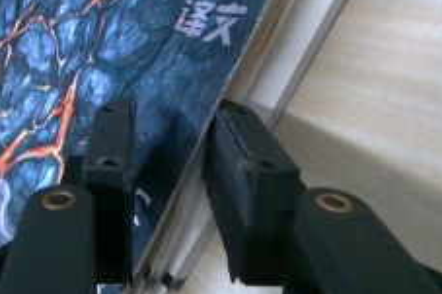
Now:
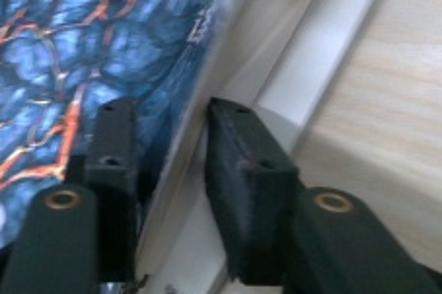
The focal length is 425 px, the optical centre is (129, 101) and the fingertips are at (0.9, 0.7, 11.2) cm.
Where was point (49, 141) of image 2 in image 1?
[49, 123]
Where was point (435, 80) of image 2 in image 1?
[417, 35]
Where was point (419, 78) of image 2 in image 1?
[400, 38]
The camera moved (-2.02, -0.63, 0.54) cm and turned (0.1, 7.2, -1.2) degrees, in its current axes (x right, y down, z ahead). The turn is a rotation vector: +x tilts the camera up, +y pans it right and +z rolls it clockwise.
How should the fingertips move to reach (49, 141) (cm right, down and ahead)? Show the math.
In image 1: (49, 123)
Lens distortion: small
Without the rotation = (49, 123) rotated by (-0.1, -7.2, 1.2) degrees = (-8, 122)
Disparity in x = -8 − 49 = -57 px
Pixels from centre = -8 − 129 = -137 px
Depth = (focal length × move right − pixels from centre × move ahead) / disparity = (425 × (-2.02) − (-137) × 0.54) / (-57) = (-858.5 − (-73.98)) / (-57) = -784.52 / (-57) = 13.8 cm
Right of the camera = (x − centre x) × depth / focal length = (49 − 129) × 13.8 / 425 = -2.6 cm
Down from the camera = (y − centre y) × depth / focal length = (141 − 101) × 13.8 / 425 = 1.3 cm
Offset = (right, down, depth) − fingertips = (-2.6, 1.3, 13.8) − (0.9, 0.7, 11.2) = (-3.5, 0.6, 2.6) cm
Is that point where the fingertips would close? no
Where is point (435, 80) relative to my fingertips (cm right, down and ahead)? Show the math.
In image 1: (417, 35)
Lens distortion: small
Without the rotation = (417, 35) rotated by (-0.1, -7.2, 1.2) degrees = (346, 46)
Disparity in x = 346 − 435 = -89 px
Pixels from centre = 346 − 129 = 217 px
Depth = (focal length × move right − pixels from centre × move ahead) / disparity = (425 × (-2.02) − 217 × 0.54) / (-89) = (-858.5 − 117.18) / (-89) = -975.68 / (-89) = 11.0 cm
Right of the camera = (x − centre x) × depth / focal length = (435 − 129) × 11.0 / 425 = 7.9 cm
Down from the camera = (y − centre y) × depth / focal length = (80 − 101) × 11.0 / 425 = -0.5 cm
Offset = (right, down, depth) − fingertips = (7.9, -0.5, 11.0) − (0.9, 0.7, 11.2) = (7.0, -1.2, -0.2) cm
Is that point where the fingertips would close? no
